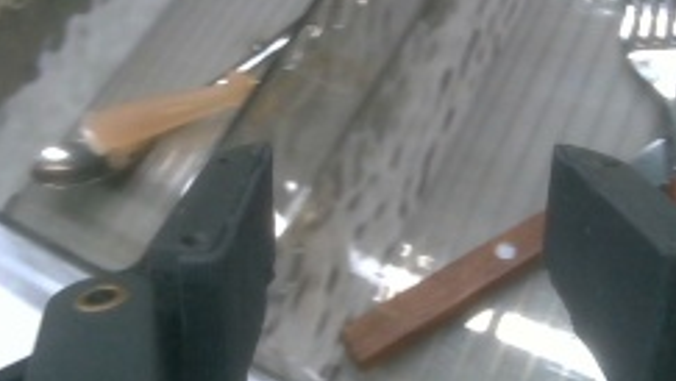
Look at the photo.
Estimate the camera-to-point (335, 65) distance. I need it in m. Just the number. 0.217
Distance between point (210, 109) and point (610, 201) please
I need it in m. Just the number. 0.215
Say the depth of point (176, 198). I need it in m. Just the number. 0.268
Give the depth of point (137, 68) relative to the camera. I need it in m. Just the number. 0.317
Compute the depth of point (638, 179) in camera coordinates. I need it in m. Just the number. 0.086
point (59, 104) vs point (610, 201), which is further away point (59, 104)
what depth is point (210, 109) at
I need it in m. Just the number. 0.270
